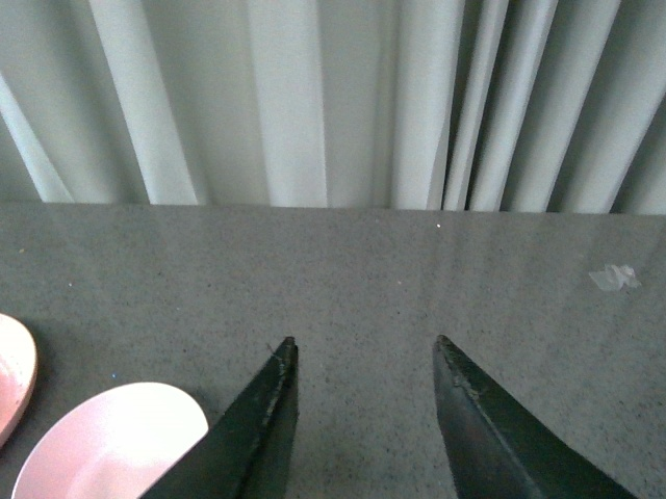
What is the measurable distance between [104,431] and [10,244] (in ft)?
1.261

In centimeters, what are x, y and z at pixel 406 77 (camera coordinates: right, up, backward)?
(8.6, 21.0, -48.7)

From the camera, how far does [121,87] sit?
20.21 inches

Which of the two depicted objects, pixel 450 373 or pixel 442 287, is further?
pixel 442 287

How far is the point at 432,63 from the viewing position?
1.522 ft

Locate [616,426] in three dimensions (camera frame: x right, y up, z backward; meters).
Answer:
(0.224, -0.136, -0.325)

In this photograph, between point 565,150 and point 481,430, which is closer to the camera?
point 481,430

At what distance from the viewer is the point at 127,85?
1.671 feet

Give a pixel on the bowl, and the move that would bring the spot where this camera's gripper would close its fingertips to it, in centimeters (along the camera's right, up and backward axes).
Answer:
[109, 441], offset (-17.7, -11.9, -21.0)

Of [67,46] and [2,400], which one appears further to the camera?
[67,46]

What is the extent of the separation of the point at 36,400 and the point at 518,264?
1.683 feet

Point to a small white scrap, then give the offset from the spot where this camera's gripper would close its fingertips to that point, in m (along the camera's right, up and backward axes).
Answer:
(614, 277), offset (0.320, -0.004, -0.378)

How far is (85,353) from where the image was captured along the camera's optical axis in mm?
392

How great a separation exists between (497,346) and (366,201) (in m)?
0.293

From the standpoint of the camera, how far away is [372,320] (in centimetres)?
42.3

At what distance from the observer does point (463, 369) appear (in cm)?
8.3

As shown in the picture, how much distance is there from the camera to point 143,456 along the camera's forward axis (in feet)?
1.008

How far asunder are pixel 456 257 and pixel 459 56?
0.234 m

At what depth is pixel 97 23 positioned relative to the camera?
0.470m
